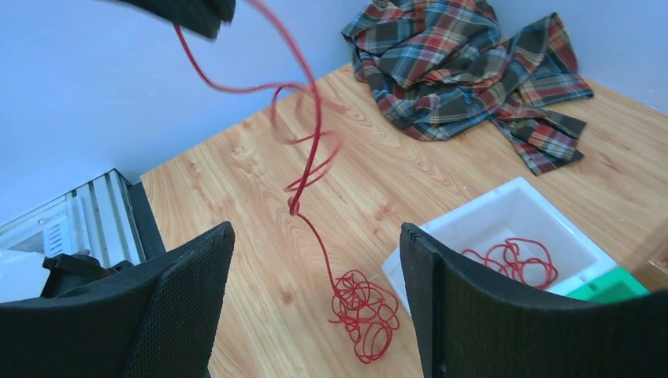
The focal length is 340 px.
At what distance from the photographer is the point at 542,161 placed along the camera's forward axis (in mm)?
468

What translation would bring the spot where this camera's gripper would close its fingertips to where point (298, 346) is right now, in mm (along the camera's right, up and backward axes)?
(-31, -161, -232)

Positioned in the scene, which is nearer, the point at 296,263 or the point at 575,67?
the point at 296,263

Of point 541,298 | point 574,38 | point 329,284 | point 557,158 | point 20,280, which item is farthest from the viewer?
point 574,38

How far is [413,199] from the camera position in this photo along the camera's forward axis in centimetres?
47.2

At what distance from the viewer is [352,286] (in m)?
0.413

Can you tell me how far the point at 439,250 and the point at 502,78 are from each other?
19.98 inches

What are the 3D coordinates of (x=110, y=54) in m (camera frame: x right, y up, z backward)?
(-0.325, 0.195, -0.494)

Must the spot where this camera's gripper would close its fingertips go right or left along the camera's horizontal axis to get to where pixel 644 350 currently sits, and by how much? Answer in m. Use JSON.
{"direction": "right", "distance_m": 0.041}

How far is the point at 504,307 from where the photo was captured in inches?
2.40

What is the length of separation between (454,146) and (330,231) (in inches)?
9.14

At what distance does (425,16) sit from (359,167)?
1.021 ft

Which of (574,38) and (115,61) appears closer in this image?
(115,61)

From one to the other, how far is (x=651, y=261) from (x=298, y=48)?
0.593m

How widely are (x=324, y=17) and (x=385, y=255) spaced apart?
0.470m

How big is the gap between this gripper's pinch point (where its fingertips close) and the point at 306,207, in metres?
0.346

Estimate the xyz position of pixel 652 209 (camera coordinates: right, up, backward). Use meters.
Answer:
(0.390, -0.028, -0.407)

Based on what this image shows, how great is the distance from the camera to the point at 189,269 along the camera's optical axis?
100 mm

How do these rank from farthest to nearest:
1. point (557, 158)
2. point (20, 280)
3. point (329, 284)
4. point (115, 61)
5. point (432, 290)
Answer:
point (115, 61) > point (557, 158) > point (329, 284) > point (20, 280) > point (432, 290)

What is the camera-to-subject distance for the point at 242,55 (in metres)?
0.603

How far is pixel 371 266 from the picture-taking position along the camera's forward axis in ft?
1.391

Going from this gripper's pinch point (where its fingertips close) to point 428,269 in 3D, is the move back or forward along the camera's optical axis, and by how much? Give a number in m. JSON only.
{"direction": "back", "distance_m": 0.043}

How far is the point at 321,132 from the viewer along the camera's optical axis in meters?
0.577

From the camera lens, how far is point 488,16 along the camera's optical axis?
0.597 meters

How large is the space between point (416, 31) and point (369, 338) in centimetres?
50.0

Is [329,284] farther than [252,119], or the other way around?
[252,119]

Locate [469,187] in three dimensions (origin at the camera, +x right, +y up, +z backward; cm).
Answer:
(19.2, -0.1, -46.8)
